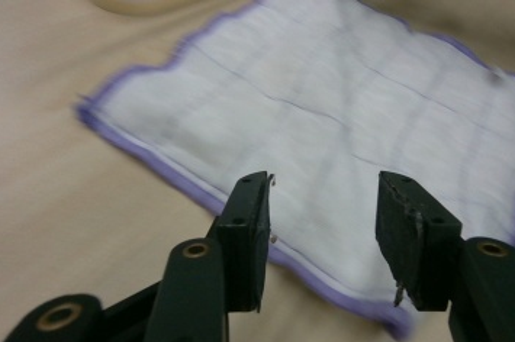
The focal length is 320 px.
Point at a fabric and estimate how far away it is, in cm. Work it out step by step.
Position in the image: (316, 96)
Endpoints: (206, 27), (506, 241)
Size in the image = √((506 - 206)² + (241 - 27)²) = 369 px
Real size ≈ 25.0 cm
Depth = focal length · real size / size in the image = 320 · 25.0 / 369 = 21.7 cm
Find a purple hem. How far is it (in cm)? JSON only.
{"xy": [380, 312], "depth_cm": 14.1}
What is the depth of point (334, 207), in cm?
16.9
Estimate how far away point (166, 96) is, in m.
0.191
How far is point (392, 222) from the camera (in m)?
0.090
